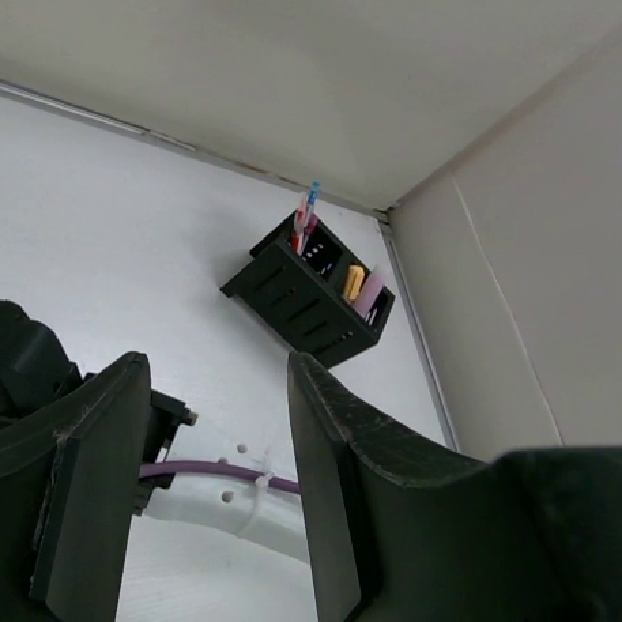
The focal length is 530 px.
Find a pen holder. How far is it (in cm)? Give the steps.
Position in the image: (293, 289)
Opposite edges: (282, 336), (350, 251)
Size in the image = √((350 - 282)² + (336 - 251)²) = 109 px
Real size ≈ 14.9 cm
Depth = focal length · real size / size in the image = 530 · 14.9 / 109 = 72.4 cm
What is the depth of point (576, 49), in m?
0.808
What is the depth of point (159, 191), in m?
0.766
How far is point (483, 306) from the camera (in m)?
0.936
